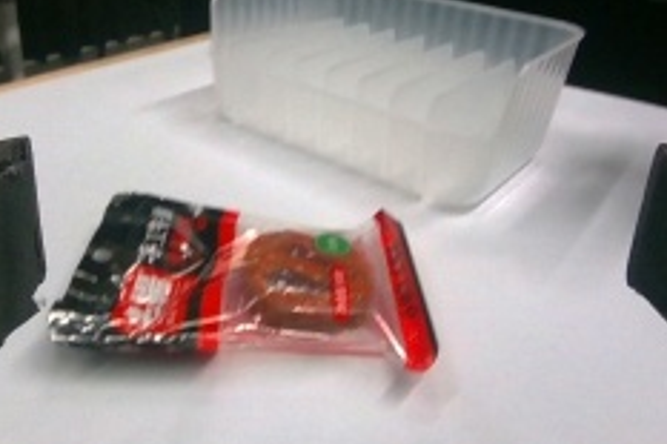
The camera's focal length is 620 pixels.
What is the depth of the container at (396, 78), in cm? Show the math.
Physical size: about 23.1 cm
Edges: (213, 55), (547, 122)
Apparent size = sqrt((547 - 213)^2 + (122 - 55)^2) = 341 px
Distance from the camera = focal length * physical size / apparent size = 620 * 23.1 / 341 = 42.0 cm
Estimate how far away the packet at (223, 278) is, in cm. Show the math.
Physical size: about 15.0 cm
Edges: (79, 268), (421, 293)
Apparent size = sqrt((421 - 79)^2 + (293 - 268)^2) = 343 px
Distance from the camera = focal length * physical size / apparent size = 620 * 15.0 / 343 = 27.1 cm
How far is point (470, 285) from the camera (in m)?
0.307
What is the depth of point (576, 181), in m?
0.411
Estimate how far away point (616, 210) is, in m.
0.380
